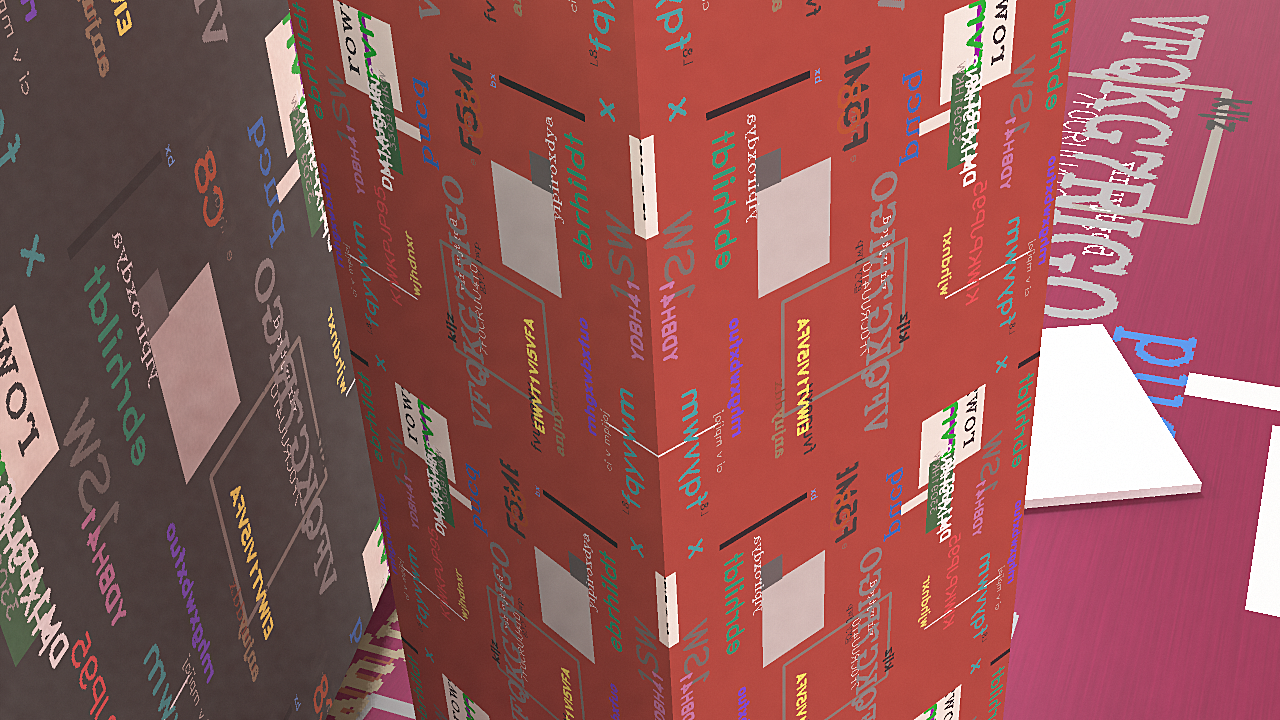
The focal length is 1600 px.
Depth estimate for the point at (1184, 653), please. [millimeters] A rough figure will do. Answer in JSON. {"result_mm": 323}
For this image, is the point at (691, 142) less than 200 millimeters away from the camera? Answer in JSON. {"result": true}
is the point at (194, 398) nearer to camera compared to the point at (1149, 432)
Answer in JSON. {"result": true}
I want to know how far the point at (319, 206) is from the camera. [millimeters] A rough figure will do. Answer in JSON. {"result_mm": 302}
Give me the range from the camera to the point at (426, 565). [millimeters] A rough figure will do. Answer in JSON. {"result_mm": 240}
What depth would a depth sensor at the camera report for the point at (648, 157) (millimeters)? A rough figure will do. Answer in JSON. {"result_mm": 156}
